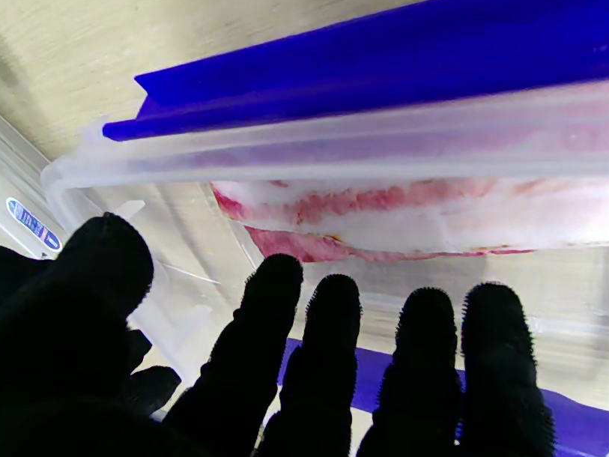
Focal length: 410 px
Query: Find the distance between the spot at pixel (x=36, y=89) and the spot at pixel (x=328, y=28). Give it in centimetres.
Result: The distance is about 16.8 cm.
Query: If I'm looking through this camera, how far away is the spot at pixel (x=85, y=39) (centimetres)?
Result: 16.5 cm or so.
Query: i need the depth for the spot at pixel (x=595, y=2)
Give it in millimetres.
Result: Roughly 97 mm from the viewpoint.
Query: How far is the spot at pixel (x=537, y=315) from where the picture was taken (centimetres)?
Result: Depth: 16.5 cm.
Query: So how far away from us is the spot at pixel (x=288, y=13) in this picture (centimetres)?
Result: Around 12.8 cm.
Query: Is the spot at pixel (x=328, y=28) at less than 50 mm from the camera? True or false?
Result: False.
